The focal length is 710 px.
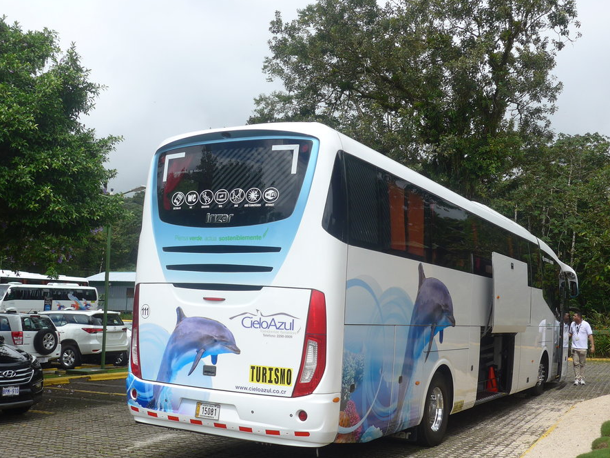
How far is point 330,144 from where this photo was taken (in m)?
7.42

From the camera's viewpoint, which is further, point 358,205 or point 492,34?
point 492,34

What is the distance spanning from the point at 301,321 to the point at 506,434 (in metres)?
5.22

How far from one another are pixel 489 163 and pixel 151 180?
20.0 metres

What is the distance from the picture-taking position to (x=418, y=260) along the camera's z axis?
8941 mm

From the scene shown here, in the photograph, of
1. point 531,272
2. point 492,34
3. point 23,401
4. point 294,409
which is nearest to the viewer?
point 294,409

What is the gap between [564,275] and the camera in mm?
17550

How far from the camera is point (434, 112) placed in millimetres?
27037

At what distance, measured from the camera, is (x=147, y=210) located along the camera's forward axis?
27.6 ft

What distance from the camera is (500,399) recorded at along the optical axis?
49.6 ft

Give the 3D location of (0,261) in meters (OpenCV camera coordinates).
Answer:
(-7.47, 0.79, 17.61)

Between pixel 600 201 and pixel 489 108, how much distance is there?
8.93 m

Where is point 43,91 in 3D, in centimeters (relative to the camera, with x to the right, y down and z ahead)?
(-455, -238, 1253)

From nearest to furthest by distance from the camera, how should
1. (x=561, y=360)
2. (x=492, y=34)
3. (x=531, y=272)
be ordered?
(x=531, y=272)
(x=561, y=360)
(x=492, y=34)

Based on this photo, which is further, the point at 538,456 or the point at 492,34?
the point at 492,34

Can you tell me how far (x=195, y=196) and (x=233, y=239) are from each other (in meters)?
0.78

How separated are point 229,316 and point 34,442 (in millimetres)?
3998

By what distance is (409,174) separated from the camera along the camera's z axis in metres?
9.05

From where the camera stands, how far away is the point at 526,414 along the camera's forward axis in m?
12.7

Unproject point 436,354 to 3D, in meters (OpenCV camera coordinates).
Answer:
(1.77, 1.68, 9.36)

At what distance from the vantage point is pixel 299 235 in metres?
7.19

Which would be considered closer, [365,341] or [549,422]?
[365,341]

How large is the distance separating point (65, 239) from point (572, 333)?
12.7 metres
